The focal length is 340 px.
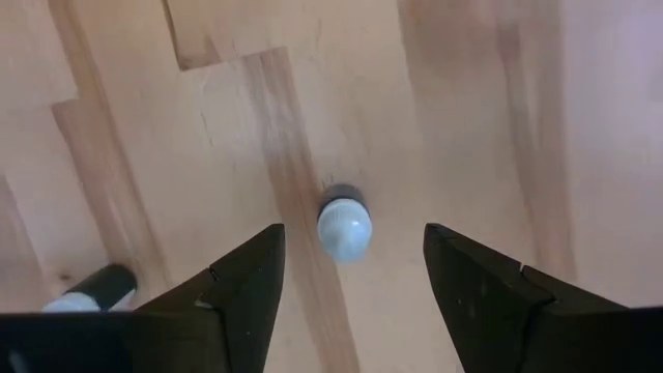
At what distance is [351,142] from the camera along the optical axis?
13.6 centimetres

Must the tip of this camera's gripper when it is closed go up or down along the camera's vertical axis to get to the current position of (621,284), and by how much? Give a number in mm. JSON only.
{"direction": "down", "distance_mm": 24}

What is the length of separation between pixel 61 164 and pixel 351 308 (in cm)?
13.9

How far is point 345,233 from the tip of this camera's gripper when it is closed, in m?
0.007

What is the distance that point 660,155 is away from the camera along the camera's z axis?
0.437 ft

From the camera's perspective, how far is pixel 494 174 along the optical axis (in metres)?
0.137

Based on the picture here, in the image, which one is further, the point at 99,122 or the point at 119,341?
the point at 99,122

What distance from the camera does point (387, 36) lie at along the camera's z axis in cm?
12.8

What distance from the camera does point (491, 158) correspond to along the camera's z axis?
135 mm

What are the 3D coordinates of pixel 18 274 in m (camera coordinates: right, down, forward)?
(-0.142, 0.040, 0.152)

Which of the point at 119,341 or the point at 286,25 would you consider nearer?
the point at 119,341

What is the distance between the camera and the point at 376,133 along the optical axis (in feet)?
0.443

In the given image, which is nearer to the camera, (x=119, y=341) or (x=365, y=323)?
(x=119, y=341)

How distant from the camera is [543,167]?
13.6 cm

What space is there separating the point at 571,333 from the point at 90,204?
0.556 ft

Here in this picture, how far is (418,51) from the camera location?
0.422ft

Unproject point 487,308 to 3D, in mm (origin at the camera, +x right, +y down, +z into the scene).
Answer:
(34, 27, 73)

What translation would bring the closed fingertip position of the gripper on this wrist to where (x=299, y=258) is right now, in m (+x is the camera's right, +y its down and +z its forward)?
(-0.024, 0.013, 0.037)

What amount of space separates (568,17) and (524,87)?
0.029 metres

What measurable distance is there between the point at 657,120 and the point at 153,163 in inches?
7.99

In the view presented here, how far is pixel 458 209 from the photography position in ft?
0.459

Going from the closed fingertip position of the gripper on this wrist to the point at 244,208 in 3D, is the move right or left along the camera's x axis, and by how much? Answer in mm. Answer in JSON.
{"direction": "left", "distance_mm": 47}

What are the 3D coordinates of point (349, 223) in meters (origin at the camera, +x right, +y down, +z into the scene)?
(0.007, 0.012, 0.112)

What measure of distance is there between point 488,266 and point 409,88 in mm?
80

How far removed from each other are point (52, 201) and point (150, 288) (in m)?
0.056
